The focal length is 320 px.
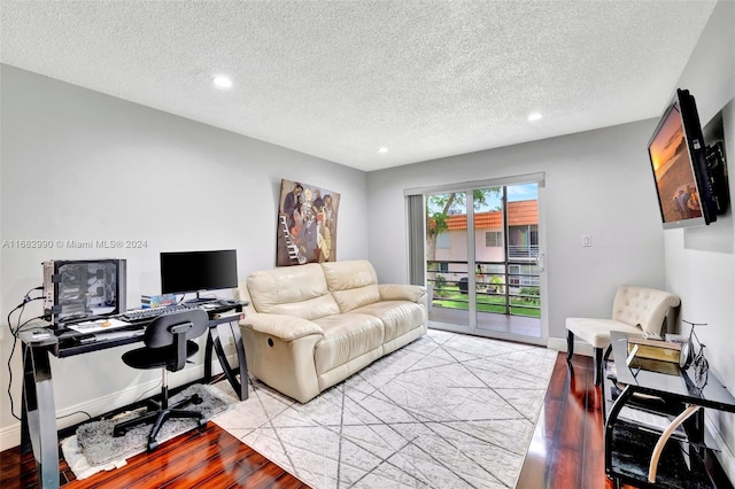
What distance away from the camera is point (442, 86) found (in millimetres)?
2340

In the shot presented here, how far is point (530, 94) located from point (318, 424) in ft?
9.65

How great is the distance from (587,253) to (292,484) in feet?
11.3

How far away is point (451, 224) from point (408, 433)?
9.67 ft

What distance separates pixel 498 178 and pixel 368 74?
2436 mm

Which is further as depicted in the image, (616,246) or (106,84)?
(616,246)

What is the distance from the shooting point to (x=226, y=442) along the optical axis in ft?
6.59

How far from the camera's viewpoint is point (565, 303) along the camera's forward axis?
353 cm

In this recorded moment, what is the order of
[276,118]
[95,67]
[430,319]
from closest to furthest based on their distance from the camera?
[95,67]
[276,118]
[430,319]

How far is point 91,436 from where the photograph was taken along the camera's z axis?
205 centimetres

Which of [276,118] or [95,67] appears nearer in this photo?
[95,67]

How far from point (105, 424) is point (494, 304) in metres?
4.21

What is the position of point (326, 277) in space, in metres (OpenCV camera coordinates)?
(-0.51, 0.41, 3.95)

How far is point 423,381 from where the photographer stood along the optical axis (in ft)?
9.29

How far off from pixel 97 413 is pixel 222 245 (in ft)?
5.19

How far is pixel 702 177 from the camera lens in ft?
5.01

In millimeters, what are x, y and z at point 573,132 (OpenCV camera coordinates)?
(2228, -1210, 3418)

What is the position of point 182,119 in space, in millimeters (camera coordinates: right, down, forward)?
(-1686, -1133, 2875)

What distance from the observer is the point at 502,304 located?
4.35 meters

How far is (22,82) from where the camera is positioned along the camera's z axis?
2.07 meters

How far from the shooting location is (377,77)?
2207 millimetres

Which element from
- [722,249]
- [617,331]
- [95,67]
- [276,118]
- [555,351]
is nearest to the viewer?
[722,249]

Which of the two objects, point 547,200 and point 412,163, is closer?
point 547,200
